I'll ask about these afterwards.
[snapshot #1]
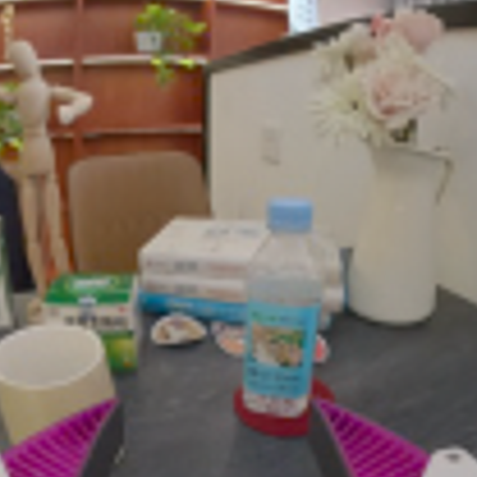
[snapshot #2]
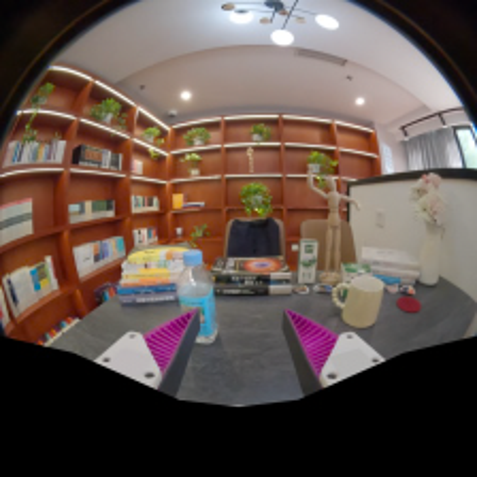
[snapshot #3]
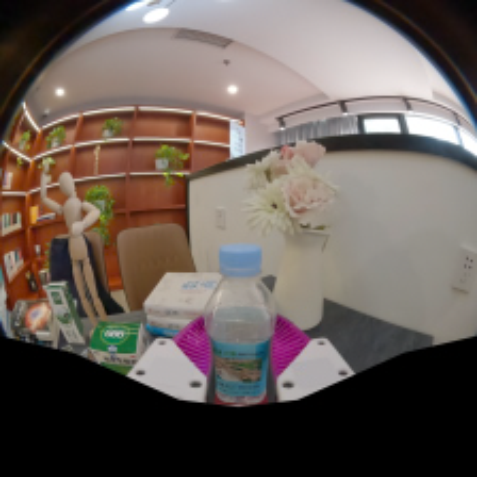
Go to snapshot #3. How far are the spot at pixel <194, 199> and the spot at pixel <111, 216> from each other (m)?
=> It comes to 1.24 meters.
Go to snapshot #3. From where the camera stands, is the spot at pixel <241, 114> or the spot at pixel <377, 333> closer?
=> The nearer one is the spot at pixel <377, 333>.
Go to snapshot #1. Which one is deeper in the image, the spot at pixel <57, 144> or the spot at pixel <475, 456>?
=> The farther one is the spot at pixel <57, 144>.
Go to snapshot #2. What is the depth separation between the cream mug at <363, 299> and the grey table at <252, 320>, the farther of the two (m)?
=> About 0.09 meters further away.
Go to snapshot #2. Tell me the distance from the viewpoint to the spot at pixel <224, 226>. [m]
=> I'd say 2.62 meters.
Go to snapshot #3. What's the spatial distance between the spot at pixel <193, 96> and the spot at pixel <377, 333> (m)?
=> roughly 2.68 meters
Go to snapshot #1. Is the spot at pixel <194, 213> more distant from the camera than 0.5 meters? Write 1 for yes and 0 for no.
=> 1
